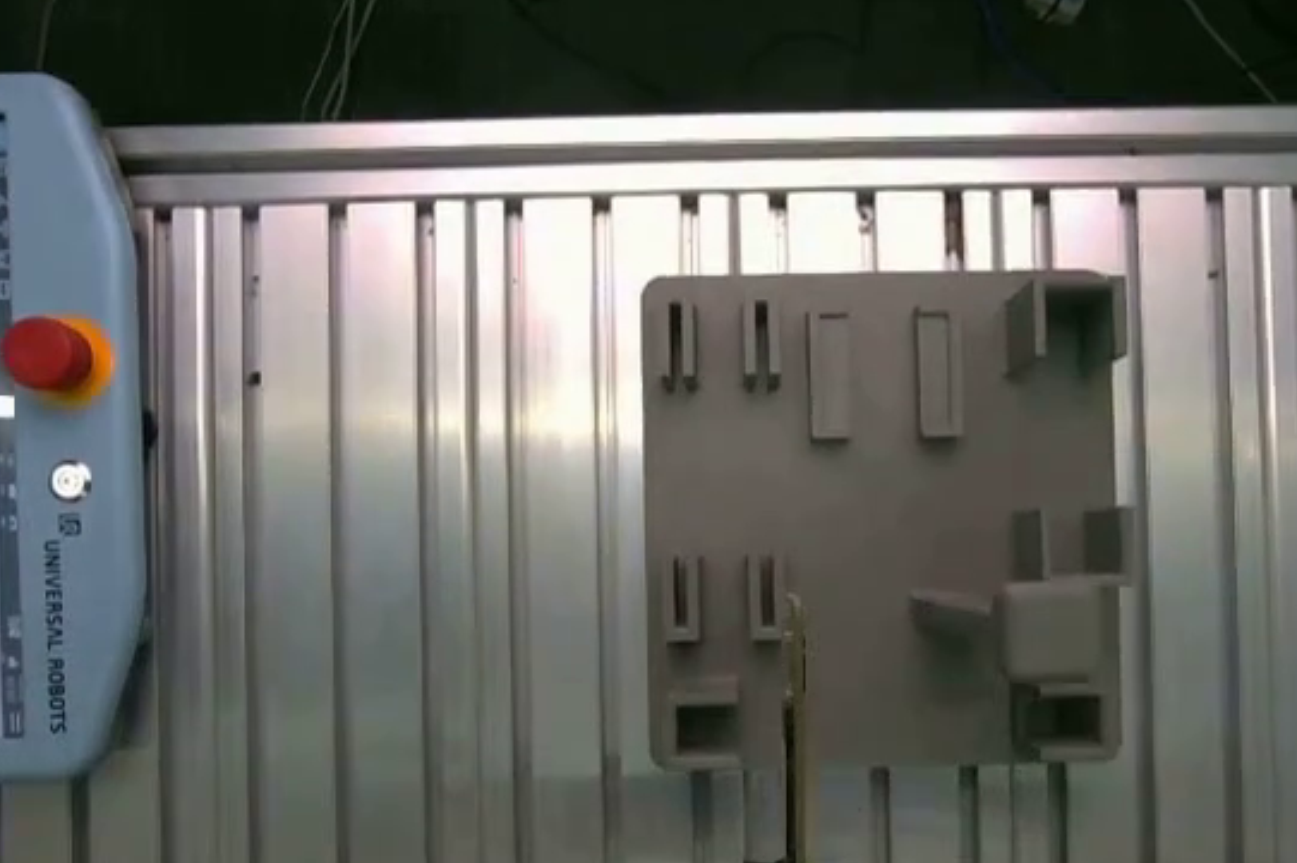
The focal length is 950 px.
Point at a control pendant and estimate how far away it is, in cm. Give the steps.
Location: (51, 554)
Endpoints: (62, 82), (62, 777)
Size in pixels = 777 − 82 = 695 px
Physical size ≈ 29.1 cm
Distance = focal length × physical size ÷ size in pixels = 950 × 29.1 ÷ 695 = 39.8 cm
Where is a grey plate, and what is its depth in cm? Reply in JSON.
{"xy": [885, 432], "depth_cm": 41.8}
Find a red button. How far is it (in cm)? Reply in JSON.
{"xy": [51, 355], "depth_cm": 37.3}
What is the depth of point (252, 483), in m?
0.427
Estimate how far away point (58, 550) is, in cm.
39.0
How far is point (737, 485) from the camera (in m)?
0.418
